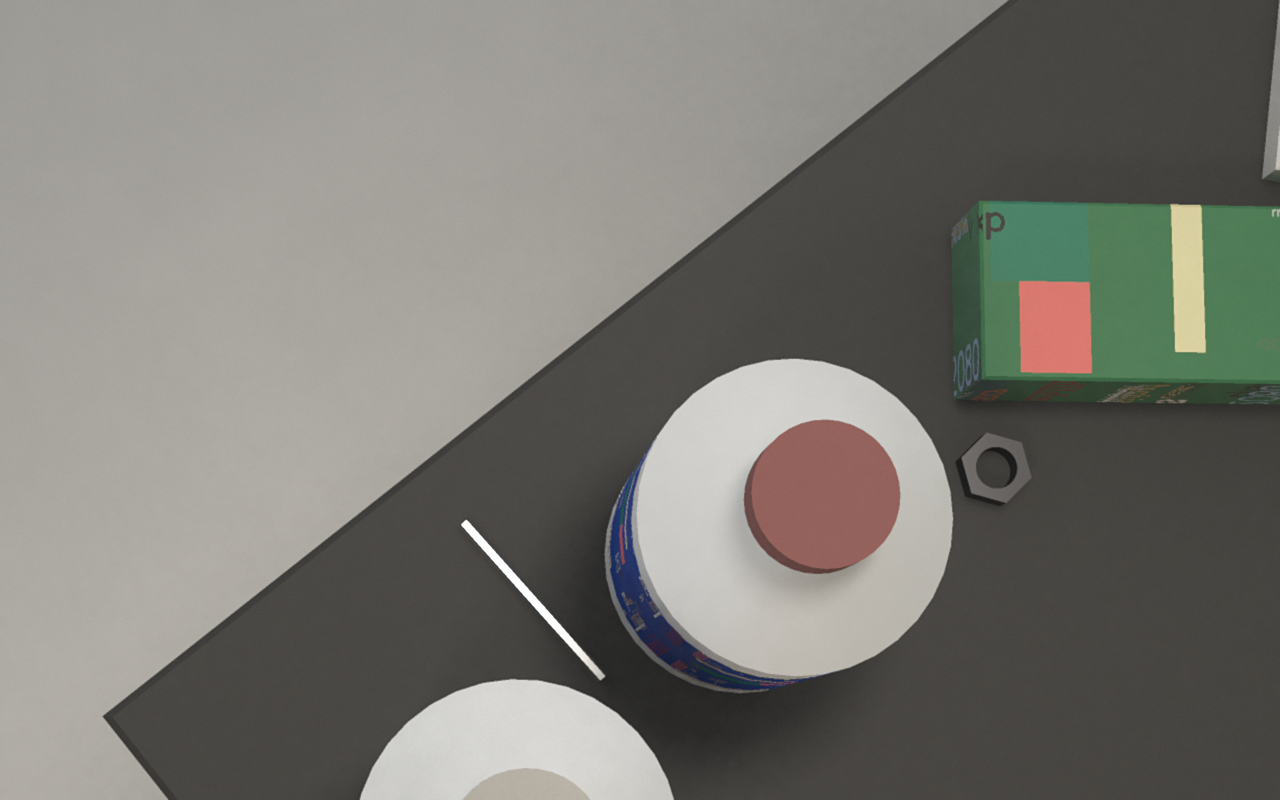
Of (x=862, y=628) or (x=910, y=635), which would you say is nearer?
(x=862, y=628)

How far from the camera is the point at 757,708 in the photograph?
26.06 inches

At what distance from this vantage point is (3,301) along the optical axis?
156.6cm

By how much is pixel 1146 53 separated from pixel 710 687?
0.204 meters

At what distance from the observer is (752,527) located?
0.533 m

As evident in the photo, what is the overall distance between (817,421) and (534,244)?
1078 millimetres

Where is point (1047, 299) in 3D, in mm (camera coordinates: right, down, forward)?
(100, -25, 646)

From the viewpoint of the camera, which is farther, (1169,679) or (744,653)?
(1169,679)

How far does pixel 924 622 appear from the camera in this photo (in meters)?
0.669

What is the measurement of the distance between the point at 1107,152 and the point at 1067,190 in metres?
0.015

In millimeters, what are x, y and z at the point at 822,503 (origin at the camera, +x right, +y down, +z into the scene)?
(36, 21, 526)

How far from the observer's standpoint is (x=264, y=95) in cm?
159.7

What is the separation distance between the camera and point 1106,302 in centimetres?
64.8

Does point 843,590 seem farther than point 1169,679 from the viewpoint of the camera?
No

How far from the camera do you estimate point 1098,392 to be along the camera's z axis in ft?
2.177

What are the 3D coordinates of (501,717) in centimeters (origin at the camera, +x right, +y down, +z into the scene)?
(-2.8, 6.4, 53.2)

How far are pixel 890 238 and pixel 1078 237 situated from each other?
54 millimetres

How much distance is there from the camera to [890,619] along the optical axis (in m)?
0.561

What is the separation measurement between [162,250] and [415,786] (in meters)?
1.092

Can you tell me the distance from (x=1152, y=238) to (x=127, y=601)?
39.54 inches

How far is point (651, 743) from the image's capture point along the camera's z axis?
65.8 cm
